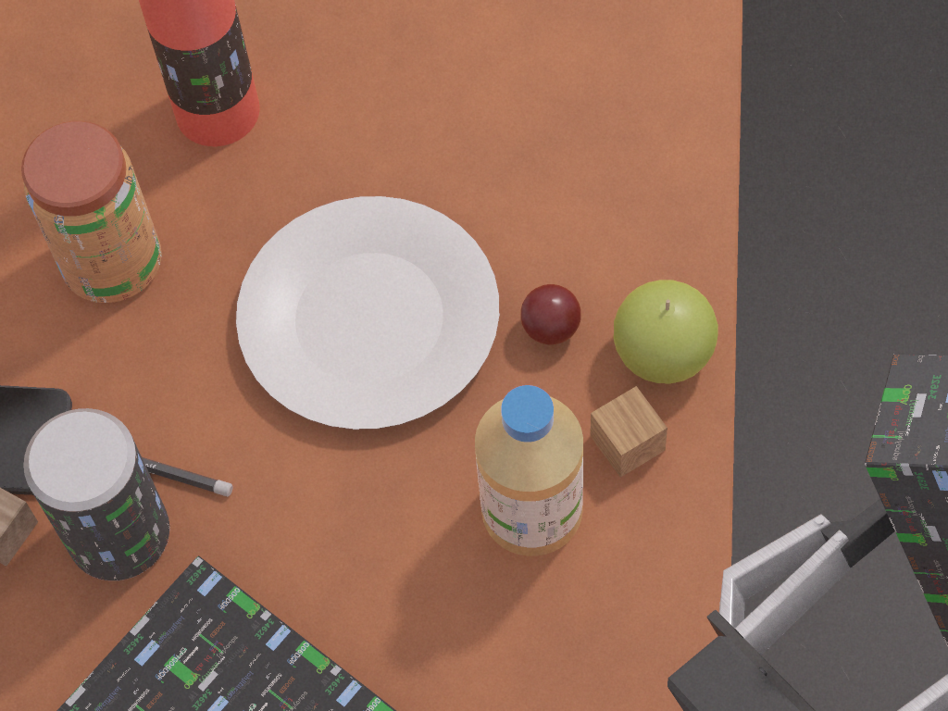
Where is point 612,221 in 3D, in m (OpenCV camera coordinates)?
(0.094, -0.091, 1.392)

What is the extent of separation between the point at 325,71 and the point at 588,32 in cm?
19.0

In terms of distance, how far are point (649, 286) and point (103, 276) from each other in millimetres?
358

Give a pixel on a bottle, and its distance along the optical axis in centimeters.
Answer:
[530,471], 118.5 centimeters

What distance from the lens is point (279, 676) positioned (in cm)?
123.9

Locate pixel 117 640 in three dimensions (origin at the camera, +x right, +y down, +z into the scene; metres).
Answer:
(-0.222, 0.177, 1.271)

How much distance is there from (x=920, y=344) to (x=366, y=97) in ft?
3.194

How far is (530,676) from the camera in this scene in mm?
1248

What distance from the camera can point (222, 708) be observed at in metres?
1.232

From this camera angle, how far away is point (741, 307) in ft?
7.391

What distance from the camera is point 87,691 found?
124.0 centimetres

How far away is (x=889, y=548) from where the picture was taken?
83.36 inches

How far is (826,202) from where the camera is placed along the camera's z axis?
230.9cm

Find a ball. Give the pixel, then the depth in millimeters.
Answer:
(551, 314), 1319 millimeters

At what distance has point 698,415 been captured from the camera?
132.3cm

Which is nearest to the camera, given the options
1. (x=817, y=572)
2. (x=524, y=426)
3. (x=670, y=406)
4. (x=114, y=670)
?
(x=817, y=572)

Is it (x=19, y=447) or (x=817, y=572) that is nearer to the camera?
(x=817, y=572)

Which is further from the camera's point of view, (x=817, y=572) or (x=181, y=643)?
(x=181, y=643)

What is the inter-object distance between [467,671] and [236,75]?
1.417ft
